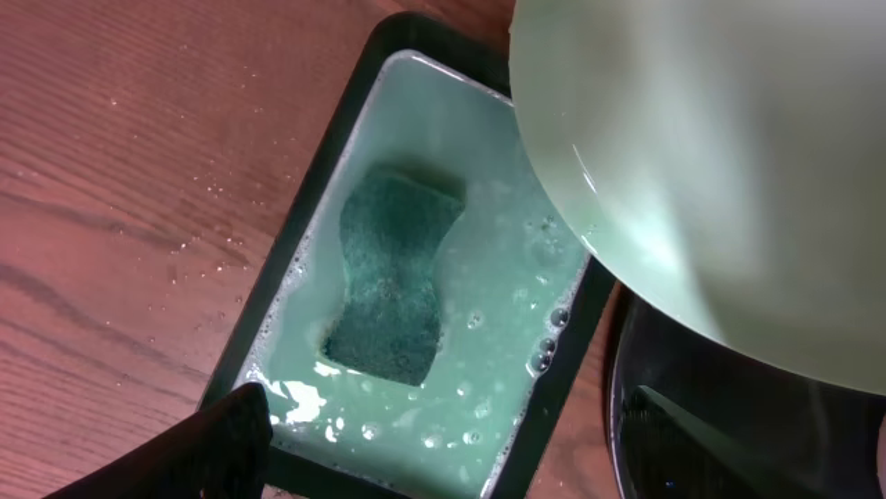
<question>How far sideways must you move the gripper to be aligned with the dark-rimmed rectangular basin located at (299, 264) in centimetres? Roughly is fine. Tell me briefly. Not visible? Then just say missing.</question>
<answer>It's 9 centimetres left.</answer>
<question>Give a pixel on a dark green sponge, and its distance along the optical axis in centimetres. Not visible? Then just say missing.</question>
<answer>(395, 277), 28 centimetres</answer>
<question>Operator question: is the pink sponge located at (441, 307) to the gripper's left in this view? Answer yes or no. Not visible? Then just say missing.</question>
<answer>missing</answer>
